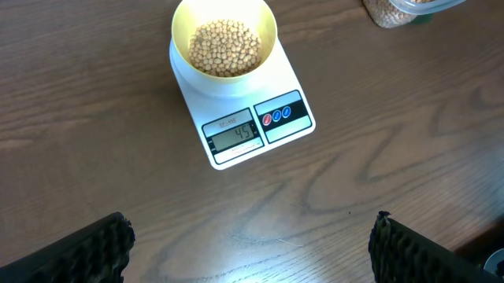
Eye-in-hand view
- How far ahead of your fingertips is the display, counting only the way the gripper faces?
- 9 inches
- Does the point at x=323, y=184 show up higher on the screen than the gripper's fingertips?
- yes
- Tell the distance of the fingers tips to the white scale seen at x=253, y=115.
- 10 inches
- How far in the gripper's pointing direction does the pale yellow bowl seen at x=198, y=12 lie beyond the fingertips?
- 11 inches
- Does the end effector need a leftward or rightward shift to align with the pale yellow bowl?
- left
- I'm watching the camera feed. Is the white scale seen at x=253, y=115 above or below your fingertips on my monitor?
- above
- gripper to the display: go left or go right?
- left
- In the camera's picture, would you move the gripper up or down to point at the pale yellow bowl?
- up
